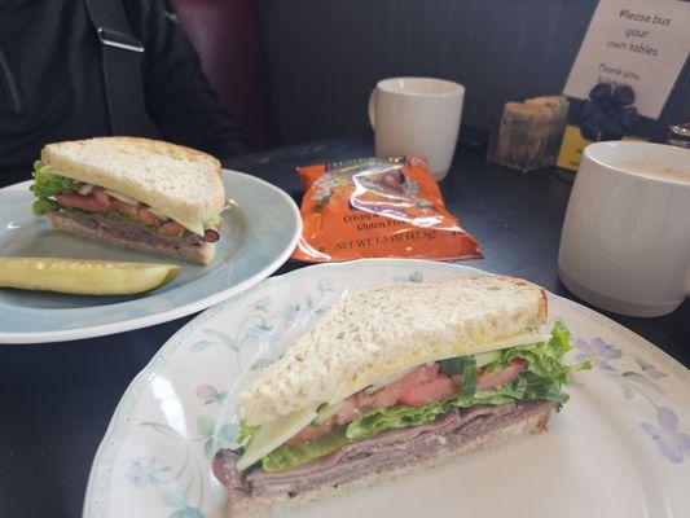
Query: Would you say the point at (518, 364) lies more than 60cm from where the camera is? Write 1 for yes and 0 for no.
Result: 0
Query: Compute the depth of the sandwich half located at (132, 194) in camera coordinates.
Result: 44.1cm
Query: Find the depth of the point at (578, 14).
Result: 50.7cm
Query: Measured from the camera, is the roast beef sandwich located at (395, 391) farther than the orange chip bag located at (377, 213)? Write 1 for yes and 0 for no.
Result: 0
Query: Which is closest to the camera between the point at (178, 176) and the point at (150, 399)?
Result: The point at (150, 399)
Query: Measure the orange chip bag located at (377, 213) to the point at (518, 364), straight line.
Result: 15.5cm
